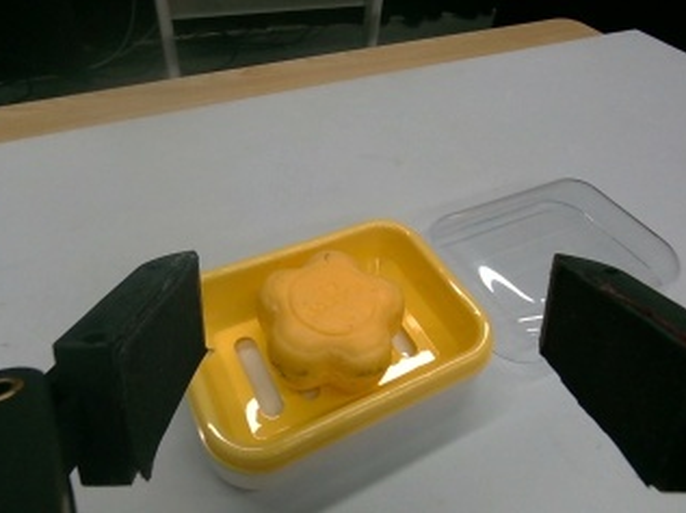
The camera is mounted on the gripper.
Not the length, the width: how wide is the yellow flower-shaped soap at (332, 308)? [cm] 6.0 cm wide.
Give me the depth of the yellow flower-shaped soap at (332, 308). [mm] 193 mm.
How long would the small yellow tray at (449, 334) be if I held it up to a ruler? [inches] I make the small yellow tray at (449, 334) about 5.0 in.
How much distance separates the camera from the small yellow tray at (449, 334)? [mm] That's 222 mm.
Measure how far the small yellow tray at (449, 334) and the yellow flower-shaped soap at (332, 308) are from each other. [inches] It comes to 2.5 in.
